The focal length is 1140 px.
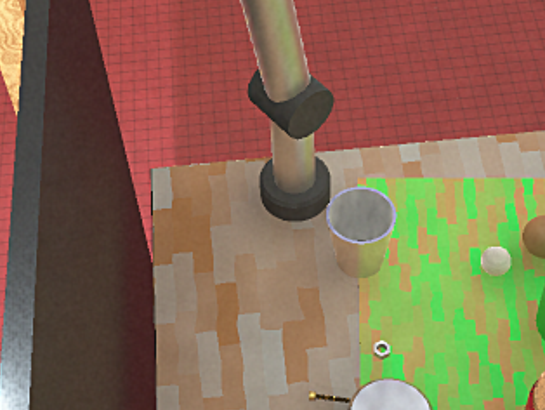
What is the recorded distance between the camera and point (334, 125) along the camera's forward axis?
7.567 ft

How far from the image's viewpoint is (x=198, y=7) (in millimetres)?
2523

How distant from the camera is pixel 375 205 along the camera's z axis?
1.238 m

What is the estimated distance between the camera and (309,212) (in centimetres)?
129.9

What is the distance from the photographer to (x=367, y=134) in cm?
228.9

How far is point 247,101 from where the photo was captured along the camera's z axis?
235.5cm

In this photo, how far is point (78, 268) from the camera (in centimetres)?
93.5

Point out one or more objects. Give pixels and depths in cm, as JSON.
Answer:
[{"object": "cup", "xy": [360, 223], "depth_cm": 126.7}]

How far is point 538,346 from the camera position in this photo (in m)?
1.206
